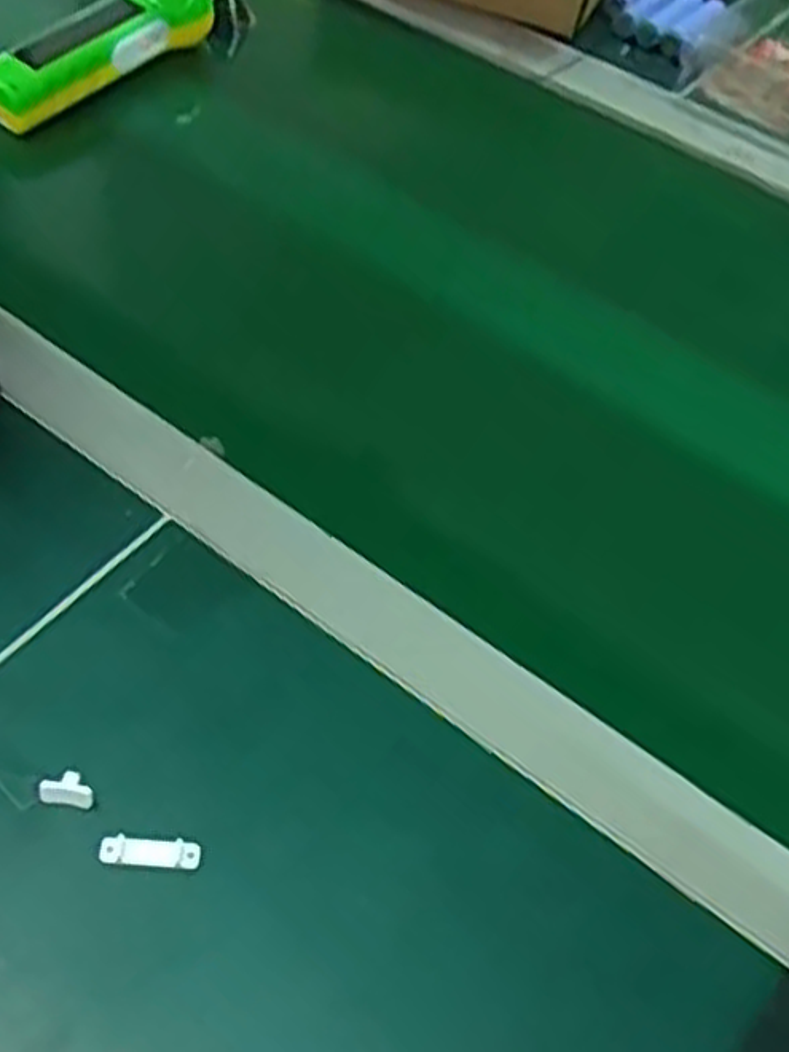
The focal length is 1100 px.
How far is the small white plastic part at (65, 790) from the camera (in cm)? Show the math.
Endpoints: (37, 787), (94, 796)
True span: about 2.2 cm
Span in the image = sqrt((94 - 37)^2 + (796 - 787)^2) = 58 px
Depth = focal length * true span / span in the image = 1100 * 2.2 / 58 = 41.7 cm
